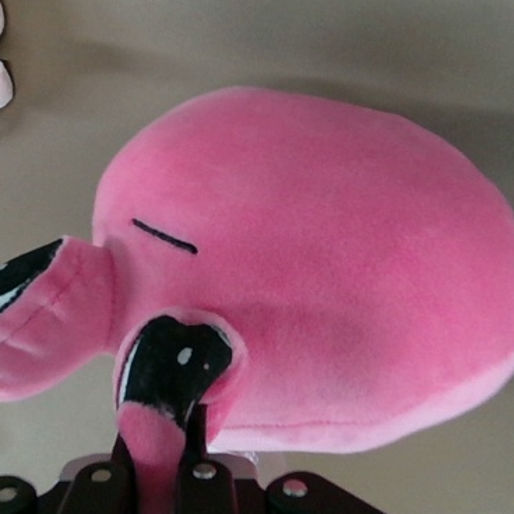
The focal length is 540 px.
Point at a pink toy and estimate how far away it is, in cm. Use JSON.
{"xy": [299, 266], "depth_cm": 16.8}
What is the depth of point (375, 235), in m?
0.173
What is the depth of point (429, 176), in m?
0.195
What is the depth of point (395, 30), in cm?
29.2
